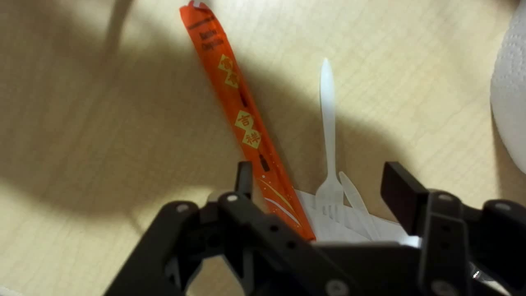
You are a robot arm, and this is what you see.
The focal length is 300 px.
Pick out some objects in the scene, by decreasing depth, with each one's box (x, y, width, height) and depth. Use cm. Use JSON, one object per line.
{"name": "white napkin", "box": [295, 190, 125, 57], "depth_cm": 27.9}
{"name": "white plastic knife", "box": [339, 171, 41, 69], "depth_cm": 27.0}
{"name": "white plastic fork", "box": [314, 59, 29, 163], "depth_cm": 26.9}
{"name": "red chopsticks packet", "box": [180, 1, 135, 239], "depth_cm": 22.2}

